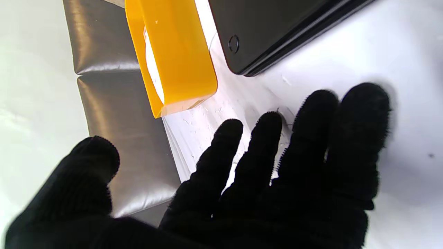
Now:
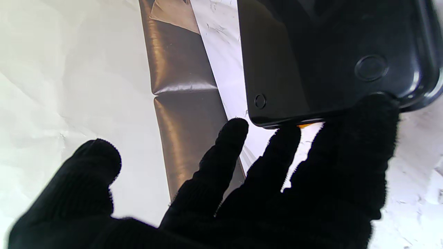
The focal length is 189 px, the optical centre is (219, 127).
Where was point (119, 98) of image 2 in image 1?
[38, 78]
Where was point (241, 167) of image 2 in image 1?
[167, 140]
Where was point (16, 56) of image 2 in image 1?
out of view
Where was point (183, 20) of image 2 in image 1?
out of view
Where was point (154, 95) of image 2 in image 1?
[77, 75]
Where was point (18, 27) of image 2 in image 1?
out of view
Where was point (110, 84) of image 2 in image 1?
[27, 63]
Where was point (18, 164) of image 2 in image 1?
out of view
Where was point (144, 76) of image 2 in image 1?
[65, 55]
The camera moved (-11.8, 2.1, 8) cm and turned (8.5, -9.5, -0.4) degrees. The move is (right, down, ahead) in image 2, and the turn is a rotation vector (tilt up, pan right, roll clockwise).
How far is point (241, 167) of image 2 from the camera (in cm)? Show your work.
In image 1: (167, 140)
Lens distortion: small
Corrected for the turn = (167, 140) rotated by (-8.5, 9.5, 0.4) degrees = (199, 168)
Parallax in x = 199 − 241 = -42 px
Pixels from centre = 199 − 219 = -20 px
Depth = (focal length × move right − pixels from centre × move ahead) ÷ parallax = (189 × (-11.8) − (-20) × 8) ÷ (-42) = (-2230.2 − (-160)) ÷ (-42) = -2070.2 ÷ (-42) = 49.3 cm
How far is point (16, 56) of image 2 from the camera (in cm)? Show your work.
In image 1: out of view, so can't triangulate
Depth ≈ 41.0 cm
